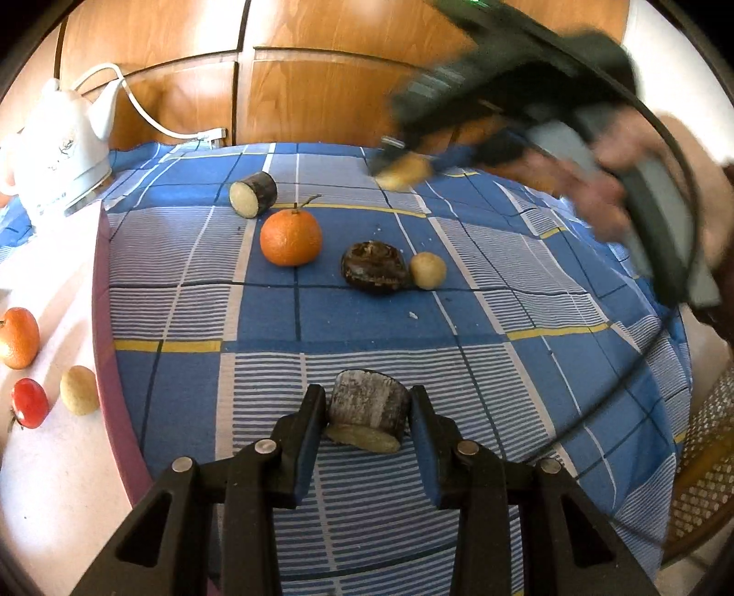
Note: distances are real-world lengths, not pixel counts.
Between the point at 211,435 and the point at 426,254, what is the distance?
169 millimetres

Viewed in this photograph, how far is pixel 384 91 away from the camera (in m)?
0.351

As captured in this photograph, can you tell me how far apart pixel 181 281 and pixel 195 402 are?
0.087 metres

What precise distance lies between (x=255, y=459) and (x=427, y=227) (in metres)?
0.248

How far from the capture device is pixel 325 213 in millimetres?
239

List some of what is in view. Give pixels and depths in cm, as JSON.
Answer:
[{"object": "round orange tangerine", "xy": [291, 238], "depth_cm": 16.6}, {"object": "dark-skinned cylindrical fruit slice", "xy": [369, 406], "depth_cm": 10.0}, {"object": "blue checked cloth", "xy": [481, 321], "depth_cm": 18.7}, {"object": "dark wrinkled fruit", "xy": [373, 267], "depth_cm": 16.9}]

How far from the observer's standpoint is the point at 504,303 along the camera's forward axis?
0.207 meters

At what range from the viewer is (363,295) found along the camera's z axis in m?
0.179

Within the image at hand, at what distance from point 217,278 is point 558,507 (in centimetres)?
19.9

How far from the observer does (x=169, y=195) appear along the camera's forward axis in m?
0.216

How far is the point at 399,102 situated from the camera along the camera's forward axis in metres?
0.107

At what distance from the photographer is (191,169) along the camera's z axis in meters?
0.263

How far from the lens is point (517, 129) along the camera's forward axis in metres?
0.107

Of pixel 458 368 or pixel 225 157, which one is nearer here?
pixel 458 368

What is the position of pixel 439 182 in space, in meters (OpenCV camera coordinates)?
(0.106, -0.194, 0.358)

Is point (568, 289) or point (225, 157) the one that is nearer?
point (568, 289)

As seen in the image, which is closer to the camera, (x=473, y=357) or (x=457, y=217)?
(x=473, y=357)

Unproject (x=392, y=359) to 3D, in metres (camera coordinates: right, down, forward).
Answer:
(0.015, 0.022, 0.151)
